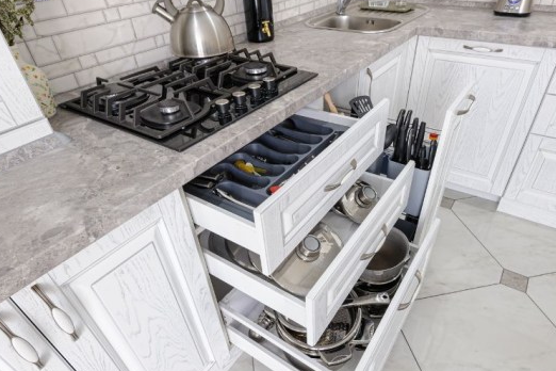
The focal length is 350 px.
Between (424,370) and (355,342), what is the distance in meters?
0.38

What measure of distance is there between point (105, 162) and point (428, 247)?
0.98 m

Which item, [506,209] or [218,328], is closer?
[218,328]

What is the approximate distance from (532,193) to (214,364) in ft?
5.51

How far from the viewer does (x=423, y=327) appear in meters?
1.32

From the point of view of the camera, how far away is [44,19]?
1.04 m

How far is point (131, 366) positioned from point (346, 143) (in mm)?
736

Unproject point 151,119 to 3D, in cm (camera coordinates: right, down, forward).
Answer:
(-30, -15, 87)

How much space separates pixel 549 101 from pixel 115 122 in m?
1.70

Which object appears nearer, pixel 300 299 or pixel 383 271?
pixel 300 299

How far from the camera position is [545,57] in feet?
4.69

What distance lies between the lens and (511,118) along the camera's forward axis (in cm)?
162

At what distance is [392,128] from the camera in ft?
4.60

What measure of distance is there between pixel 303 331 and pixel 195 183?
0.57 metres

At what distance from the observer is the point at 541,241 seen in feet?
5.40

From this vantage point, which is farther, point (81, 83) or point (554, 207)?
point (554, 207)

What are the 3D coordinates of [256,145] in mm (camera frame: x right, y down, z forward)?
(-61, -114, 1035)

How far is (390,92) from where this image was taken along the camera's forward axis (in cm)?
172

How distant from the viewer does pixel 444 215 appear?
186 cm

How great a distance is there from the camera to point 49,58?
1076mm

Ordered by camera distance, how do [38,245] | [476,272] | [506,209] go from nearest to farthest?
[38,245] → [476,272] → [506,209]

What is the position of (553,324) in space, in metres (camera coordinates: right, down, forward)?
(1.09, 0.55, 1.29)

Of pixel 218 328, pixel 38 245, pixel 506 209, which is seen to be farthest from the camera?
pixel 506 209
